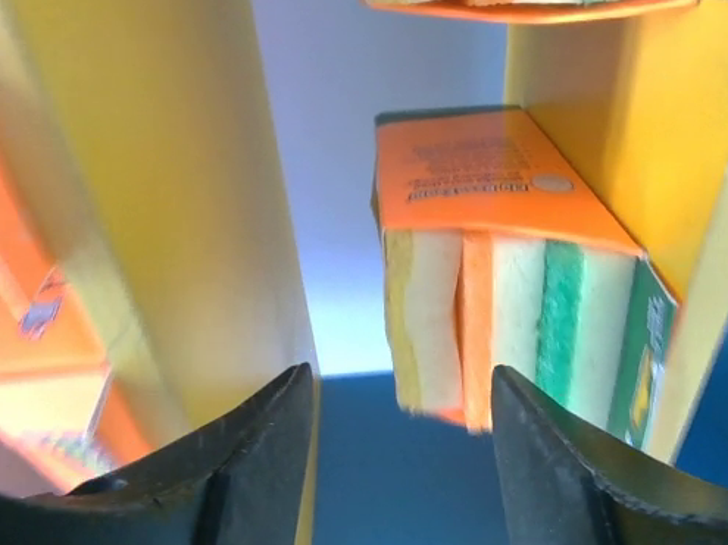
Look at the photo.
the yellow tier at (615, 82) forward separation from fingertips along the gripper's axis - 6.6 cm.
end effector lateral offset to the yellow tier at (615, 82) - 5.8 cm right.
